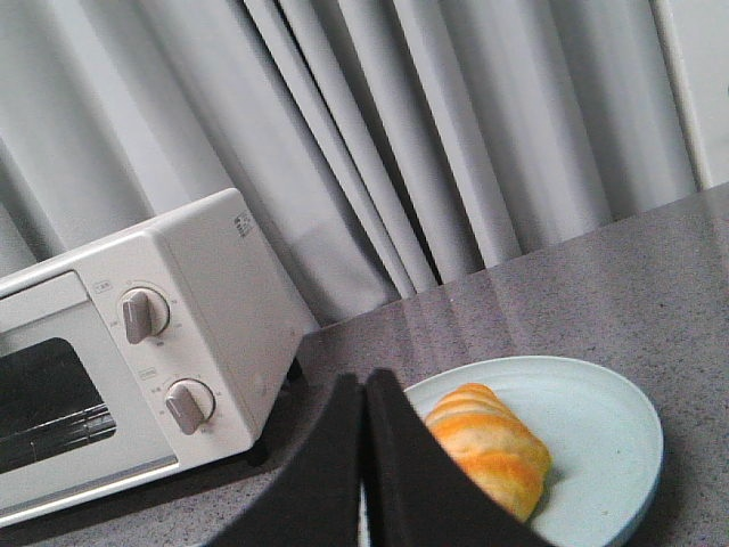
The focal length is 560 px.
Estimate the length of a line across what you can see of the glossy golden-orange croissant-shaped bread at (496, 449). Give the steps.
Actual size ~ 7.9 cm
Opposite edges: (445, 397), (540, 495)
Size in the image = sqrt((540 - 445)**2 + (495 - 397)**2) = 136 px
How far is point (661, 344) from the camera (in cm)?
39.5
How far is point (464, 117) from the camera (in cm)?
66.4
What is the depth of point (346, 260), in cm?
72.9
